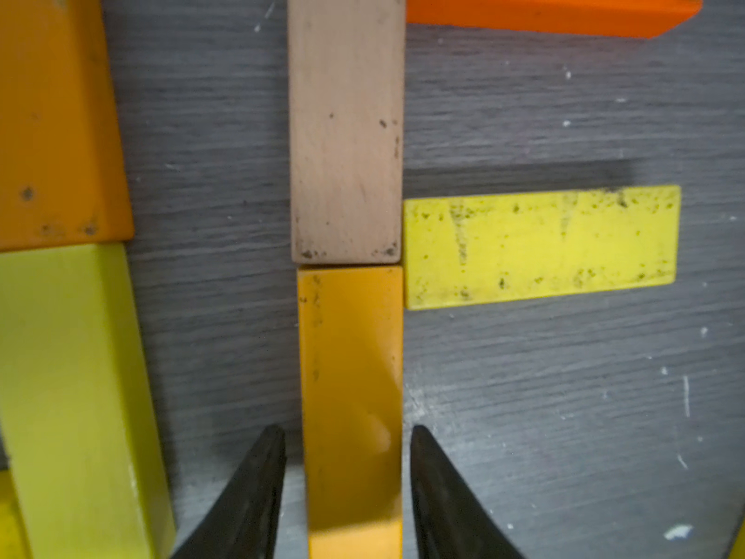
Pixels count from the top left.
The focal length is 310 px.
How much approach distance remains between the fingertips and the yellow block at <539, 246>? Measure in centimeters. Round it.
The yellow block at <539, 246>: 2 centimeters.
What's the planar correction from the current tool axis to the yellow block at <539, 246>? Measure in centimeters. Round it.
Move 6 centimeters to the right and 5 centimeters up.
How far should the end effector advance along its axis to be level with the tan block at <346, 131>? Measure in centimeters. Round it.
2 centimeters in the pointing direction.
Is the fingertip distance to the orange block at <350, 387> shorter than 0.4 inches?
no
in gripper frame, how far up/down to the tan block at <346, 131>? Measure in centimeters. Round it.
The TCP, moving up or down in the tool frame to center on the tan block at <346, 131>, needs to go 8 centimeters up.
